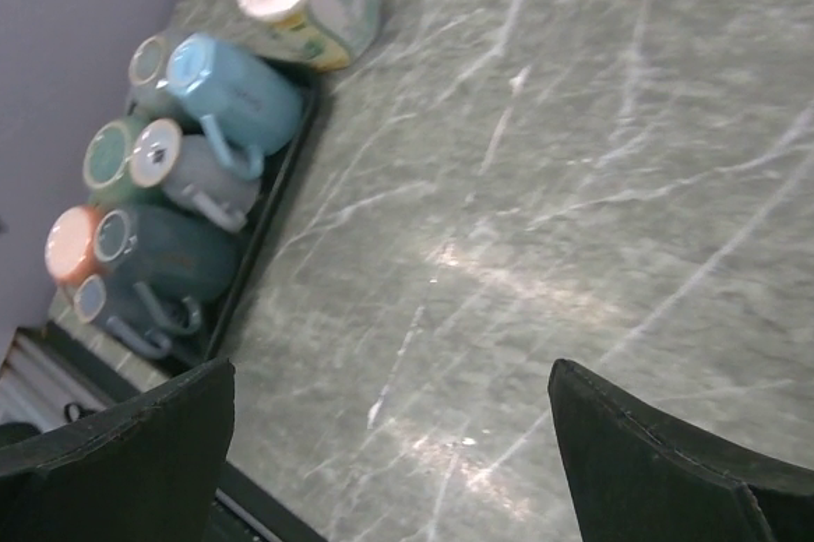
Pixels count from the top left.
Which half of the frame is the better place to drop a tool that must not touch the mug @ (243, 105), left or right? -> Right
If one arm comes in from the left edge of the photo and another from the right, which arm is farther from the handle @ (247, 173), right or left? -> Right
